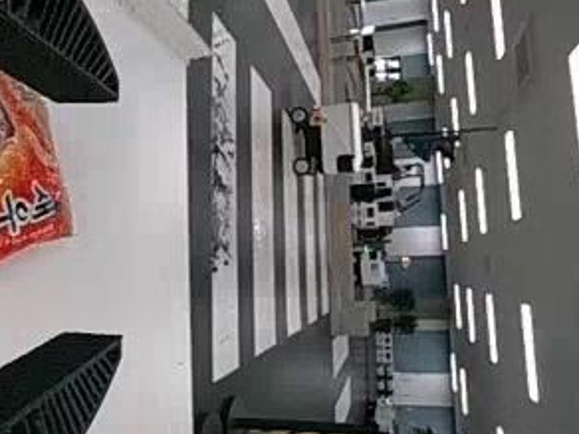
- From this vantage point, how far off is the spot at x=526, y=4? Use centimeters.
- roughly 518.6 centimeters
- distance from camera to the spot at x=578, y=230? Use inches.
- roughly 160.5 inches
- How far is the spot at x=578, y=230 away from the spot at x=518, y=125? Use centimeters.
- roughly 214.8 centimeters
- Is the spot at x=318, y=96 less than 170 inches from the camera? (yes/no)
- no
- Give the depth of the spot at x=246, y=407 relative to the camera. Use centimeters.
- roughly 291.1 centimeters
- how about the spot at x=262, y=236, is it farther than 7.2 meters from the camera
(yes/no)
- no
